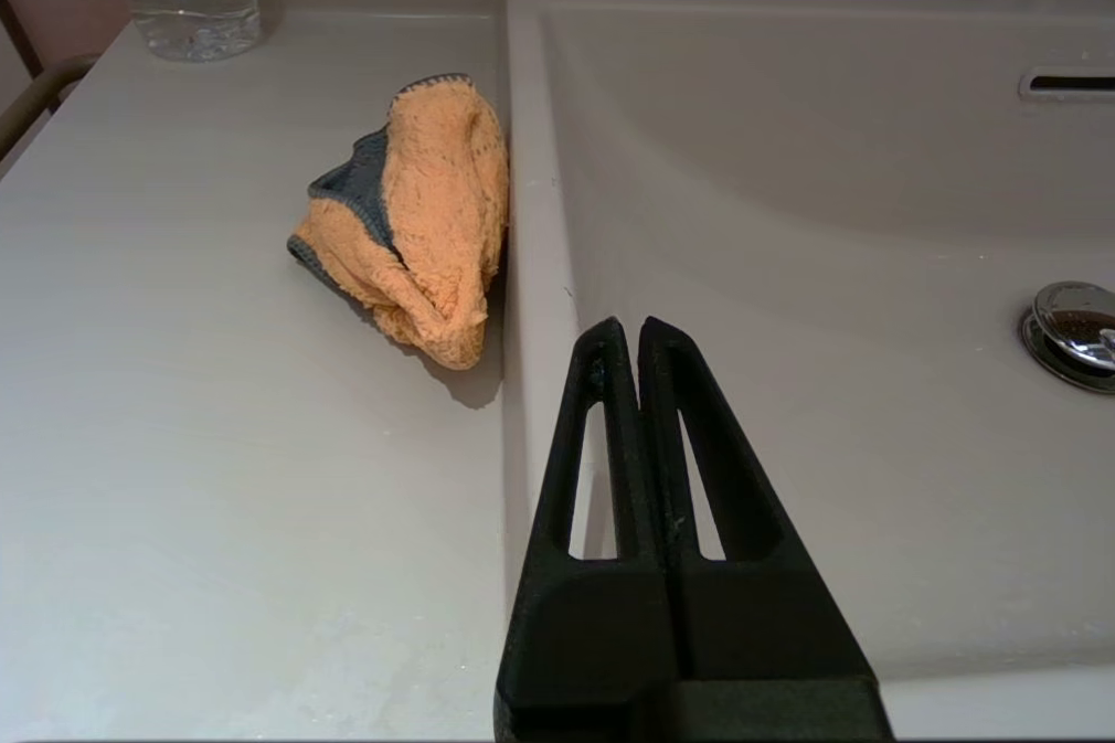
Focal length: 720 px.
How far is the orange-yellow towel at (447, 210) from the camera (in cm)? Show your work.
Real size ≈ 7.3 cm
Edges: (364, 308), (505, 143)
Size in pixels = √((505 − 364)² + (308 − 143)²) = 217 px
Depth = focal length × real size / size in pixels = 720 × 7.3 / 217 = 24.2 cm
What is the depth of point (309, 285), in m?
0.288
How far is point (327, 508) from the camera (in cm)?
21.9
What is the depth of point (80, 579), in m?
0.201
